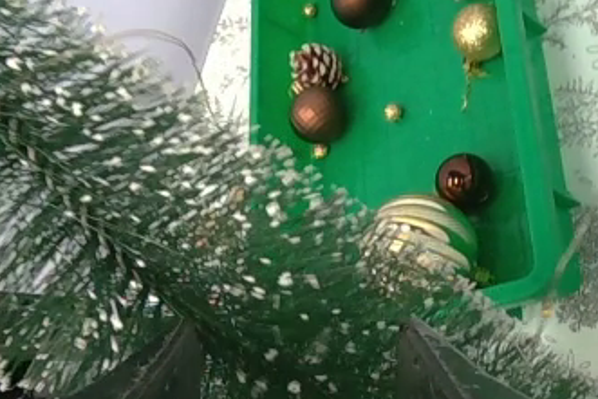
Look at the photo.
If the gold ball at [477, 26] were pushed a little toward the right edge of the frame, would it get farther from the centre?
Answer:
yes
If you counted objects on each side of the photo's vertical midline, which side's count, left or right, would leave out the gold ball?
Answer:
left
